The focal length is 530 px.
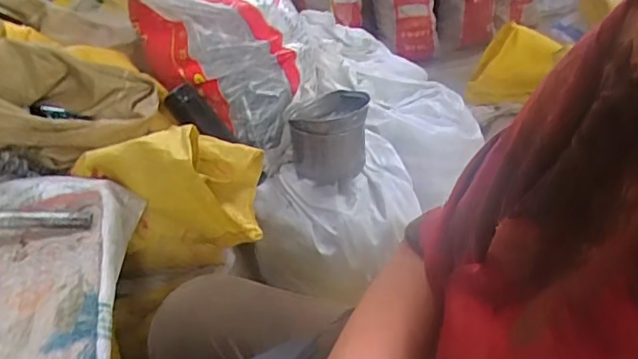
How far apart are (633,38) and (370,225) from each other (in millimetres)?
654

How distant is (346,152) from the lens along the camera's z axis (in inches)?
36.58

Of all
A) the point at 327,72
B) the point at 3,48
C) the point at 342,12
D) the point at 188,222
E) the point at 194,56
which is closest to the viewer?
the point at 188,222

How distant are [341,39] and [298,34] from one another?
42.3 cm

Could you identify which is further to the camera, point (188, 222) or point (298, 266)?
point (298, 266)

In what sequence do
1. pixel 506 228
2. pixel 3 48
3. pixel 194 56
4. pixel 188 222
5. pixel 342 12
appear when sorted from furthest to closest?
pixel 342 12 → pixel 194 56 → pixel 3 48 → pixel 188 222 → pixel 506 228

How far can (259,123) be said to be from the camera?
1.027 metres

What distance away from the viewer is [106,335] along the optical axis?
45.7 cm

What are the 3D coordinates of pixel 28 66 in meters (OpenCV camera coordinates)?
(-0.448, -0.173, 0.829)

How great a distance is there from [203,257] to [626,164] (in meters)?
0.689

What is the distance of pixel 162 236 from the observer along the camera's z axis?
767mm

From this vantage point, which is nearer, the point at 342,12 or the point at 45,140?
the point at 45,140

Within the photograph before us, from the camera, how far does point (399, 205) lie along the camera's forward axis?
2.938 ft

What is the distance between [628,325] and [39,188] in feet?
2.110

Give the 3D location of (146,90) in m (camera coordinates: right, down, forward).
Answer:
(-0.279, -0.142, 0.863)

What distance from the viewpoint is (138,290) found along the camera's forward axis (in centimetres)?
77.0

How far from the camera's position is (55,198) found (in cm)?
61.9

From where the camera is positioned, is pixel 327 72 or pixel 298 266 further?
pixel 327 72

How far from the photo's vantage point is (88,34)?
1.069 m

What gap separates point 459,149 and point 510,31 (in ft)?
2.530

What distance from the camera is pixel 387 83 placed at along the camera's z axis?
127.0 centimetres

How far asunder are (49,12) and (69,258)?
725 millimetres

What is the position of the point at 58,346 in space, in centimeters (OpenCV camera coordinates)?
(-21.7, 13.9, 43.5)
